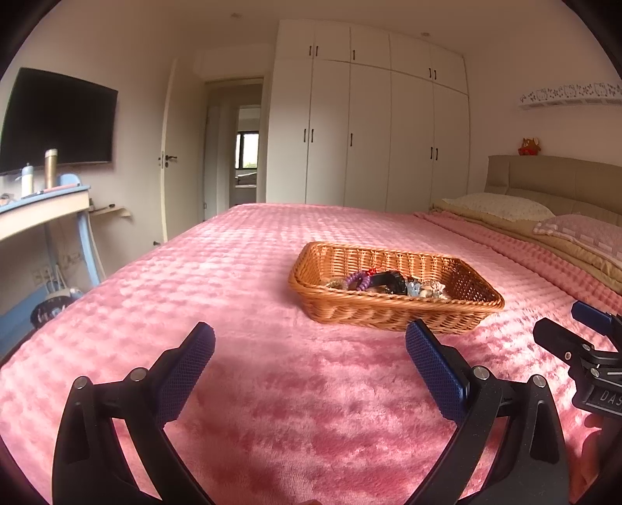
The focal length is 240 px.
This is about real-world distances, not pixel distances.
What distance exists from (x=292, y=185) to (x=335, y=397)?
2034 mm

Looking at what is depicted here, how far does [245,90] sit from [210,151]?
1.173 m

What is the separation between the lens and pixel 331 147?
6.441 feet

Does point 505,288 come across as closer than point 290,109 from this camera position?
Yes

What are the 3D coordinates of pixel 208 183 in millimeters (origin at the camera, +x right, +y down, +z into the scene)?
(-1666, -1213, 3535)

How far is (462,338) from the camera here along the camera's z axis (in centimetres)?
26.1

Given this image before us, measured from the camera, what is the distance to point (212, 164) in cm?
345.0

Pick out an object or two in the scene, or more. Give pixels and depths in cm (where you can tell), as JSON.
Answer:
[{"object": "purple bead bracelet", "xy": [357, 280]}, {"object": "pink bedspread", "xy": [252, 388], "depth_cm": 18.3}, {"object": "black band", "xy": [390, 280]}, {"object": "wall TV", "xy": [58, 116]}, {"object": "desk", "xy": [43, 209]}, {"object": "wicker basket", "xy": [389, 310], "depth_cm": 25.9}]

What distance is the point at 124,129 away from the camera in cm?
120.3

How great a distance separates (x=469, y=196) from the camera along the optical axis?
1.310m

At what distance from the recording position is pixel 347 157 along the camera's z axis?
1.999m

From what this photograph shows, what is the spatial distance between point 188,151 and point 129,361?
8.680ft

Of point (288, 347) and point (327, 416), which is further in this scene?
point (288, 347)

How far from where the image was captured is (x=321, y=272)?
415mm

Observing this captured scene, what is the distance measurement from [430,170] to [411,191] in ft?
1.017

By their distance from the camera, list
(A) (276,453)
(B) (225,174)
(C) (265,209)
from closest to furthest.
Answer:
1. (A) (276,453)
2. (C) (265,209)
3. (B) (225,174)

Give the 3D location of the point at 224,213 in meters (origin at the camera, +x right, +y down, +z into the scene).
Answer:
(-0.401, -0.206, 1.054)

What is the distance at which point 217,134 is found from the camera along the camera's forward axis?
3.303 m
